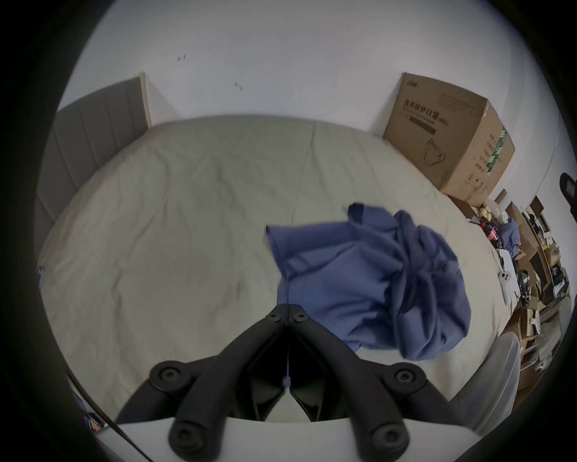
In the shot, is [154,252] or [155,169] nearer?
[154,252]

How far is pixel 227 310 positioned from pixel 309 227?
164 mm

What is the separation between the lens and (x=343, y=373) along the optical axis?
4.5 cm

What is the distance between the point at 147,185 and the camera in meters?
0.31

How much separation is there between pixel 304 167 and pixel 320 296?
1.092 ft

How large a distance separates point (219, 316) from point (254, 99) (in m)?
0.99

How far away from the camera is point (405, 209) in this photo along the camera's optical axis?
0.37 meters

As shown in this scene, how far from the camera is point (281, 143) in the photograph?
0.50m

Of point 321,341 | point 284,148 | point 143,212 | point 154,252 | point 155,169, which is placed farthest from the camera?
point 284,148

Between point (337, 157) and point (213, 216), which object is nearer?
point (213, 216)

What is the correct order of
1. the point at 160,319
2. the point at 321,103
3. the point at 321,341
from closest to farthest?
the point at 321,341 < the point at 160,319 < the point at 321,103

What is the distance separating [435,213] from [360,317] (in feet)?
1.50

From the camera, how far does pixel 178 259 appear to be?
0.21 meters

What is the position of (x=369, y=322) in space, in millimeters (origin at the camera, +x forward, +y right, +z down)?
(176, 99, 111)

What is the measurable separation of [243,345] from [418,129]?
1.04 m

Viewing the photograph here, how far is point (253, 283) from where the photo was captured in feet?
0.69

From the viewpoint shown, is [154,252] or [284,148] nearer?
[154,252]

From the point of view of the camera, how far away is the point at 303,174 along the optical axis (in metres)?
0.39

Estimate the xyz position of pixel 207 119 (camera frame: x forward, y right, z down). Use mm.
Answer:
(687, -418, -574)

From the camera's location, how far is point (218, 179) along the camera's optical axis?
341 mm

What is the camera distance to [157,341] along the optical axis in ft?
0.45

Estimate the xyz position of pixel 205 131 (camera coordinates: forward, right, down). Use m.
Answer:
(0.555, -0.333, -0.402)

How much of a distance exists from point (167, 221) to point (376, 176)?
0.54m
